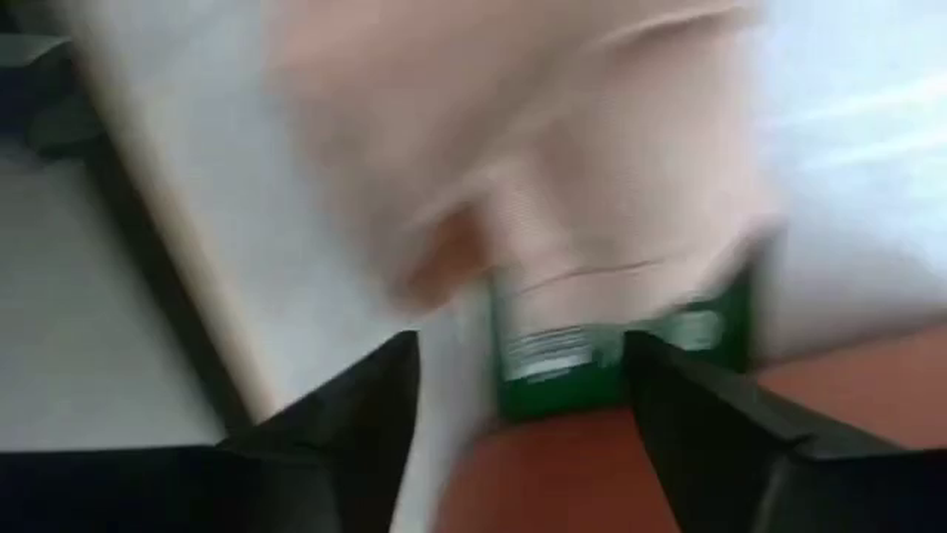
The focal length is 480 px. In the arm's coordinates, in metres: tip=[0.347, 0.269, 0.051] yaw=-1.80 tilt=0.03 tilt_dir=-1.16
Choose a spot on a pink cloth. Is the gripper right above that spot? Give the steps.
Pink cloth: pixel (563, 133)
Going straight down, the gripper lands at: (507, 269)
Offset right in the picture ~ 0.015 m
Offset up in the picture ~ 0.044 m
Picture right, in the arm's axes = (cos(yaw), sin(yaw)) = (cos(-1.80), sin(-1.80)) = (-0.227, -0.974)
Picture up, in the arm's axes = (-sin(yaw), cos(yaw)) = (0.974, -0.227)
Move = offset right * picture right + offset up * picture up = 0.015 * (-0.227, -0.974) + 0.044 * (0.974, -0.227) = (0.039, -0.025) m
Goal = tip + move = (0.347, 0.269) + (0.039, -0.025) = (0.386, 0.244) m
Length of the move = sqrt(0.039**2 + (-0.025)**2) = 0.046 m
Lined up (within 0.02 m)? 0.046 >= 0.02, so no
